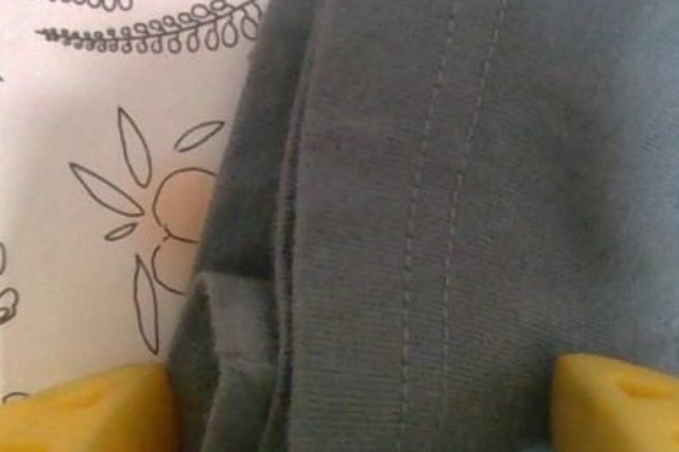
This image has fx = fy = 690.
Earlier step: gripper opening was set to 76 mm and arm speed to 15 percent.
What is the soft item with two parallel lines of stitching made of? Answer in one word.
Fabric
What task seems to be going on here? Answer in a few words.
Handling or folding a garment
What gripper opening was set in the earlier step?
76 mm
State the lateral offset of the t-shirt at x=626, y=30 with respect to the gripper tips. Answer in cm. Spell it out.
Right: four centimetres.
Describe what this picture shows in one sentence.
A folded piece of grey stitched fabric lies on a pale surface printed with line-drawn plant designs, with two yellow gripper fingers at the bottom edge.
